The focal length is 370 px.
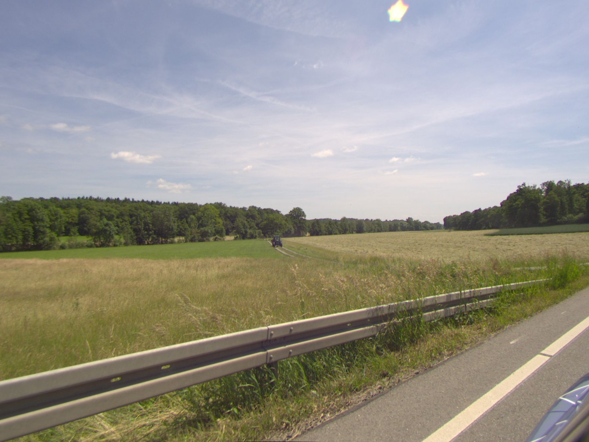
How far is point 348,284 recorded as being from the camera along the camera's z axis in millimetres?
20891

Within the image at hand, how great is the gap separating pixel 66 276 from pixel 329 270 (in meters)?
21.1

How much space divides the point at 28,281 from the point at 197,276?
1318cm

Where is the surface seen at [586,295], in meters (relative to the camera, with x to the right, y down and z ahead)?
(5.68, 1.40, 7.40)

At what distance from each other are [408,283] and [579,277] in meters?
9.96

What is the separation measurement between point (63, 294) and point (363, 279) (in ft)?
60.2

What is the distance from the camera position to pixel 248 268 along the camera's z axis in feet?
96.8

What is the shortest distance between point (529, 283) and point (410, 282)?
1212cm

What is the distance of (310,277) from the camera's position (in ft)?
85.4

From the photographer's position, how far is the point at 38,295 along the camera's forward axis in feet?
68.7

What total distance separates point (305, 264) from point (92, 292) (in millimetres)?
19031

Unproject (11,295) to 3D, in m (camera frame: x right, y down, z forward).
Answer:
(-16.31, 4.18, 20.40)

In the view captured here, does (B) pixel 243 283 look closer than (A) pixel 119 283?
Yes

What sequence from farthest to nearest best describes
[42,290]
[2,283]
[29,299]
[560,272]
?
1. [2,283]
2. [42,290]
3. [29,299]
4. [560,272]

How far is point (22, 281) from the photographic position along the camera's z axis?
27.0 metres

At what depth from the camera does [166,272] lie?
31.8 metres

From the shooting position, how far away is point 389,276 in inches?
841

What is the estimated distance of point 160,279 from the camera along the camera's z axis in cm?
2514

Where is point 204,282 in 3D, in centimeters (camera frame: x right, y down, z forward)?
(-607, 397, 2425)

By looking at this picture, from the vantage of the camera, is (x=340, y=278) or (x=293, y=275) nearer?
(x=340, y=278)

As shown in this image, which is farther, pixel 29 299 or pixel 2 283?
pixel 2 283

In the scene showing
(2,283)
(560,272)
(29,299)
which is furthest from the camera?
(2,283)

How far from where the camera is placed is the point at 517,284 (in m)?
6.77
